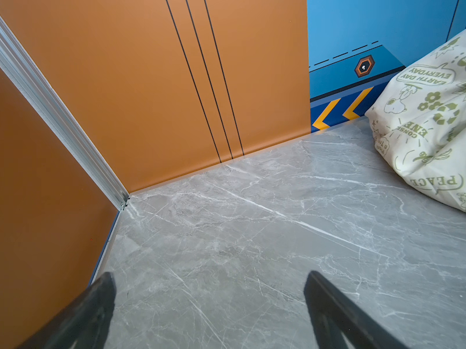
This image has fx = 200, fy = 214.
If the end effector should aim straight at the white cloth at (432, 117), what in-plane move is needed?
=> 35.1cm right, 2.1cm up
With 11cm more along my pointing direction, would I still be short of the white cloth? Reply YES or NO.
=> YES
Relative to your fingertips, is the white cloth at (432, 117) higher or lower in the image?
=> higher
